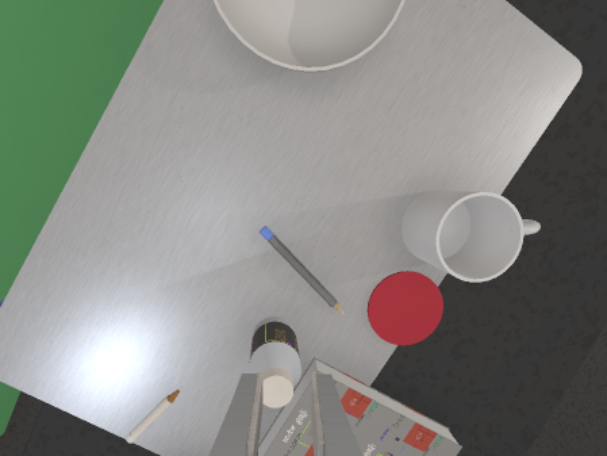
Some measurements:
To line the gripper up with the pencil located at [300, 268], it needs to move 13 millimetres right.
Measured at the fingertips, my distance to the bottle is 191 millimetres.
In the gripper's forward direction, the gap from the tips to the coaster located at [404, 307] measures 262 millimetres.
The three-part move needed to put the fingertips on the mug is 199 millimetres right, 10 millimetres up and 269 millimetres forward.
